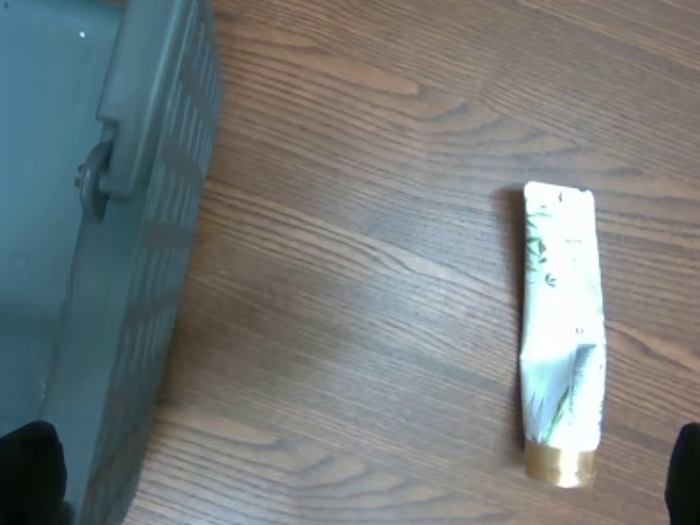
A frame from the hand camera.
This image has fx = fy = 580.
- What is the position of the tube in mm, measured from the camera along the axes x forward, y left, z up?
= (401, -145, -50)
